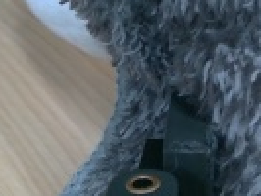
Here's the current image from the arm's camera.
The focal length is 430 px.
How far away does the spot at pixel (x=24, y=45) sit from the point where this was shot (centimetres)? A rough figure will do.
27 cm.
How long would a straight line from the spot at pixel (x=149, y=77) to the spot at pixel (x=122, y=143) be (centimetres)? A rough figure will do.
2 cm.
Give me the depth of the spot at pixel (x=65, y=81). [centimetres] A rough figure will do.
26 cm.
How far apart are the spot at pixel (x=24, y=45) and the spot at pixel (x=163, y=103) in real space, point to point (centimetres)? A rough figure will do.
19 cm.
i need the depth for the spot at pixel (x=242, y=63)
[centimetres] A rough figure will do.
8 cm.
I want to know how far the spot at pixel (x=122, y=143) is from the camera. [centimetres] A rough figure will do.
10 cm.
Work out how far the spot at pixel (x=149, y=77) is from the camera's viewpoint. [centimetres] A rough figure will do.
10 cm.
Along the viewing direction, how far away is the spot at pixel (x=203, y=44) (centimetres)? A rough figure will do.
8 cm.
